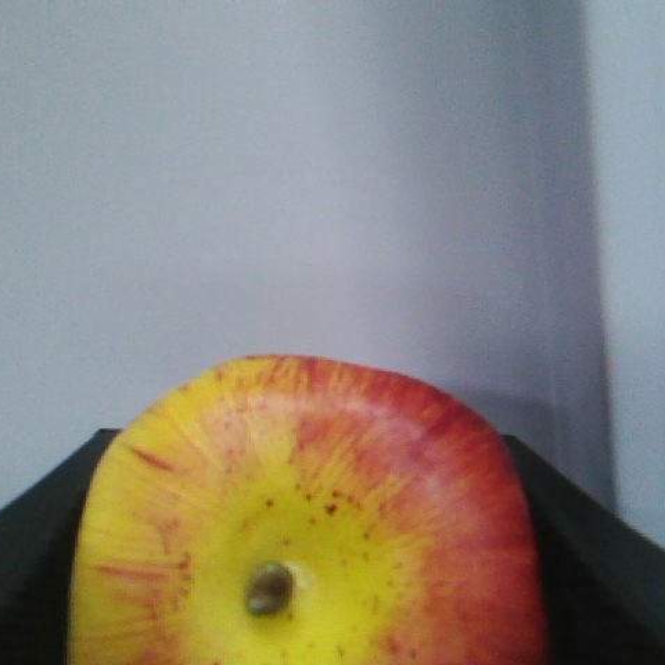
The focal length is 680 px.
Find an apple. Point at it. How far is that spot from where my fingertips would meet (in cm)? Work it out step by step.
Where the fingertips would meet: pixel (311, 480), depth ~ 12.0 cm
Apple: pixel (301, 511), depth ~ 8.6 cm
Ahead = object depth - fingertip depth = 8.6 - 12.0 = -3.4 cm
Right of the fingertips ~ -0.1 cm
Down from the fingertips ~ -0.5 cm
Straight-line distance = sqrt(ahead**2 + right**2 + down**2) = sqrt((-3.4)**2 + (-0.1)**2 + (-0.5)**2) = 3.4 cm
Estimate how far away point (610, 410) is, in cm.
12.4
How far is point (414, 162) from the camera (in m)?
0.127
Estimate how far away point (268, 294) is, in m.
0.140
